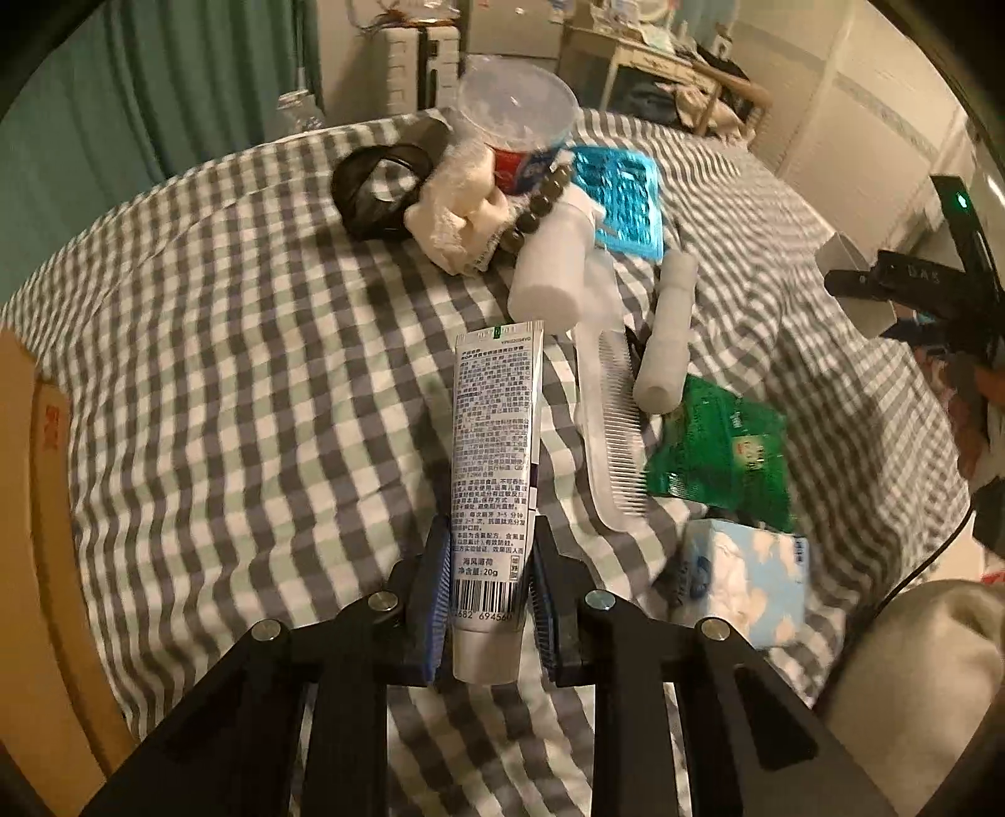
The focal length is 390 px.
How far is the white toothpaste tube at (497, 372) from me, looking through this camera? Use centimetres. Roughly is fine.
approximately 12 cm
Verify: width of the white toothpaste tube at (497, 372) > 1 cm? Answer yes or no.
yes
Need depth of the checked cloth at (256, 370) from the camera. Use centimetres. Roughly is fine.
approximately 15 cm
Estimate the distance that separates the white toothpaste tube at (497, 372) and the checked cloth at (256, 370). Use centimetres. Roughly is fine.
approximately 11 cm
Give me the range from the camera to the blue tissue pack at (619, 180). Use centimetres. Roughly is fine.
approximately 22 cm
